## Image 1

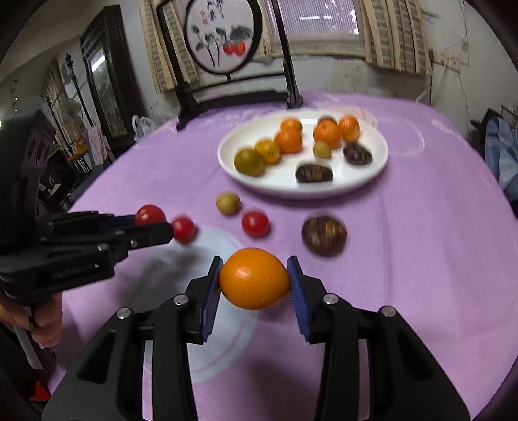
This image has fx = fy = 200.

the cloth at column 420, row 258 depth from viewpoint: 0.135m
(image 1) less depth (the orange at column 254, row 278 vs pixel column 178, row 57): the orange at column 254, row 278
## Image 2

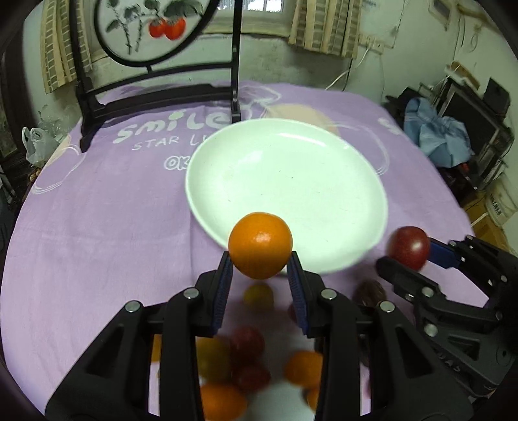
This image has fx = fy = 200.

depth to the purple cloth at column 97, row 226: 0.193m
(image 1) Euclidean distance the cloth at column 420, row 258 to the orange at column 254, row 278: 0.160m
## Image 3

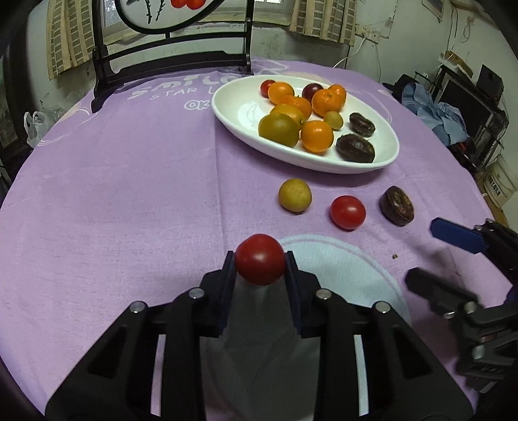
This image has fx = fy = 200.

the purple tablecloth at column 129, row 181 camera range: 0.165m
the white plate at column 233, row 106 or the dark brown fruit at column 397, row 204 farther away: the white plate
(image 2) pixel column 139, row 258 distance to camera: 0.182m
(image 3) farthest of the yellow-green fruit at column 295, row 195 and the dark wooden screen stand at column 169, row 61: the dark wooden screen stand
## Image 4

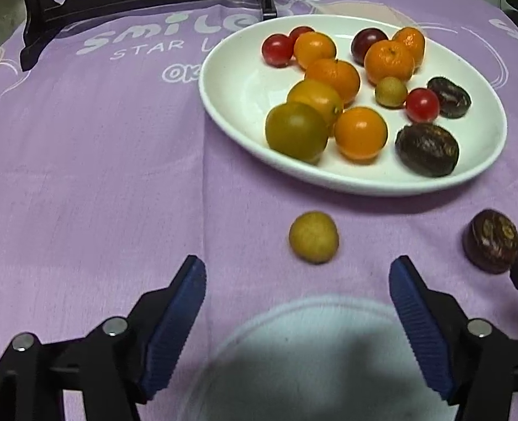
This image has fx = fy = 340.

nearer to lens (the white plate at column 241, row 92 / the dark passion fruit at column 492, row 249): the dark passion fruit
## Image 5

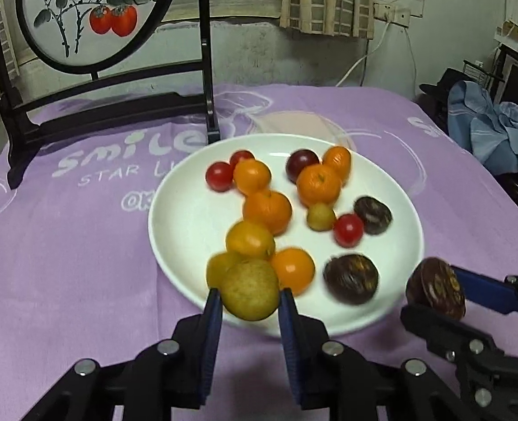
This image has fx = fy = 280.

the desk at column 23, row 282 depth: 0.196m
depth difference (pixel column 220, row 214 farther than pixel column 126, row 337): 0.095m
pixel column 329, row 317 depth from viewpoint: 0.192m
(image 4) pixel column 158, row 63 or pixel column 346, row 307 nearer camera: pixel column 346, row 307
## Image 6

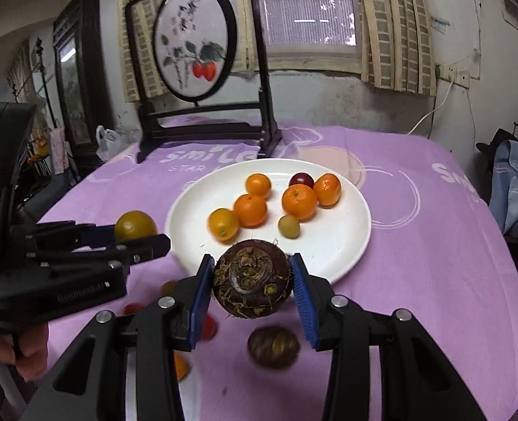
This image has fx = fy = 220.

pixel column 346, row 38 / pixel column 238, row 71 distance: 0.553m
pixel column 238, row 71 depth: 0.925m
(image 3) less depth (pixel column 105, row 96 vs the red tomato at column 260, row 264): the red tomato at column 260, row 264
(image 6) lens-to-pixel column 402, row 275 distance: 0.198m
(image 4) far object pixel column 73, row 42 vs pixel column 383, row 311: pixel column 73, row 42
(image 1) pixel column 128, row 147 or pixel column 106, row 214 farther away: pixel column 128, row 147
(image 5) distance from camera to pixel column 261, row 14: 0.807m
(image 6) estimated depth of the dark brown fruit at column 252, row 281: 0.103m
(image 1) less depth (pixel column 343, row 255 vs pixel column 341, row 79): pixel column 343, row 255
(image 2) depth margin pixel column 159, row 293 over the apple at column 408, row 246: 0.059m
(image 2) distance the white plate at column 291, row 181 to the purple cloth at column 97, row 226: 0.268m
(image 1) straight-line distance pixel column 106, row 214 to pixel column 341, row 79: 1.127m
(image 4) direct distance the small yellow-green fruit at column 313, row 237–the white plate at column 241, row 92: 0.155m
